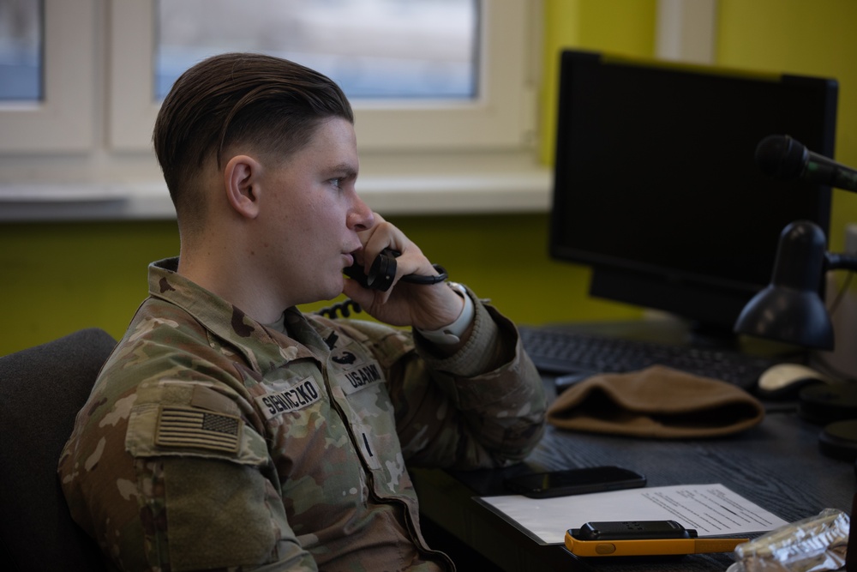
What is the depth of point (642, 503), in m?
2.933
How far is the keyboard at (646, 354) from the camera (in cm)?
352.7
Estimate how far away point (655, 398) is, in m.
3.265
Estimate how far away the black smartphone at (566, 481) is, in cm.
301.4
